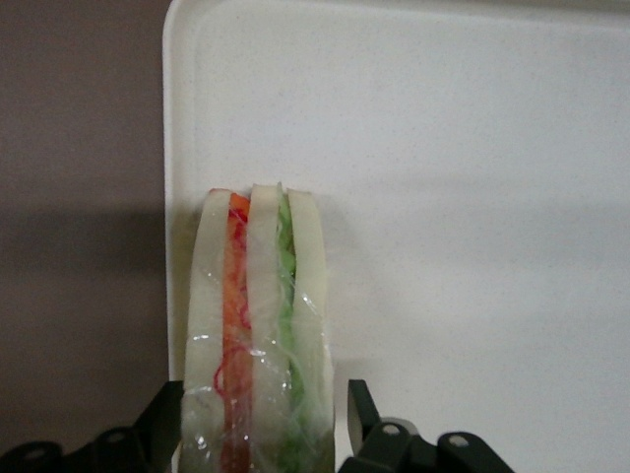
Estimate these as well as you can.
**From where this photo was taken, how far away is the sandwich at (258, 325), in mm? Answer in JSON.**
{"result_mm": 138}

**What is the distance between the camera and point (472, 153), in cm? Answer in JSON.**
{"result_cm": 18.5}

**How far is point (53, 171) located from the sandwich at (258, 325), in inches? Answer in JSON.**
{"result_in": 4.8}

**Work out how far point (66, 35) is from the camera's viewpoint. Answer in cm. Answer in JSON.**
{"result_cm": 16.5}

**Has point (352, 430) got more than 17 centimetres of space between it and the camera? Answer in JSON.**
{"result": false}

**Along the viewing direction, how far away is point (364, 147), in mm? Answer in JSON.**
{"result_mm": 180}

